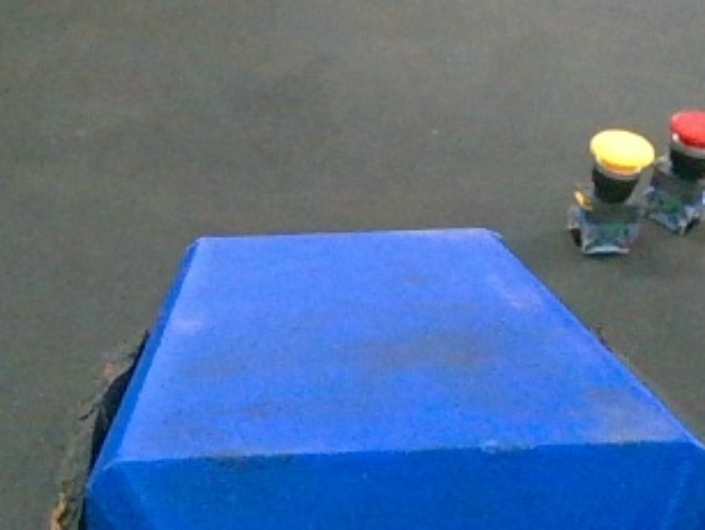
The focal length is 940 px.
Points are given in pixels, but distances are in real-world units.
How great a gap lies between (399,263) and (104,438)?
0.038 m

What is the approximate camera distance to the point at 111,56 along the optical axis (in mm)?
837

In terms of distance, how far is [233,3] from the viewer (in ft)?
3.131

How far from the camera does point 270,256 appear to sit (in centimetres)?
10.7

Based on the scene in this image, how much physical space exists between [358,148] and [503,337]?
656 millimetres

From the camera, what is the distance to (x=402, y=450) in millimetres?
69

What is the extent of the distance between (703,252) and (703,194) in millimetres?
39

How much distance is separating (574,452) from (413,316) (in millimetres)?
24

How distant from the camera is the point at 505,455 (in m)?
0.071

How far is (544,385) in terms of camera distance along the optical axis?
3.16 inches

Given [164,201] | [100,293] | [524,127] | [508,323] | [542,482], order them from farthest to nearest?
[524,127] → [164,201] → [100,293] → [508,323] → [542,482]

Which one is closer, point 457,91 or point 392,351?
point 392,351

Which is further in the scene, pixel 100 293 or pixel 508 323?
pixel 100 293

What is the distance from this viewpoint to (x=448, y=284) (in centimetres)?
9.9

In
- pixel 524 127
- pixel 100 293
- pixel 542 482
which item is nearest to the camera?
pixel 542 482

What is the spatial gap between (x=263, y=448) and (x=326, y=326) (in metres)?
0.021

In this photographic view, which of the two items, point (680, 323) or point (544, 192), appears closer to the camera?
point (680, 323)

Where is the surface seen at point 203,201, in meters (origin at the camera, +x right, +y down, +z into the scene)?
(-0.107, -0.046, 0.665)

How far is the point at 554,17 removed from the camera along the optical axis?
0.984 m

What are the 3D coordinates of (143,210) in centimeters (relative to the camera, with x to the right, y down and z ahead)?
(-14.8, -3.8, 65.2)

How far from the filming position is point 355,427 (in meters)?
0.072

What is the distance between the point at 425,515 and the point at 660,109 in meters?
0.820

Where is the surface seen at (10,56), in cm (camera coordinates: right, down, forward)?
(-31.4, -19.1, 82.4)
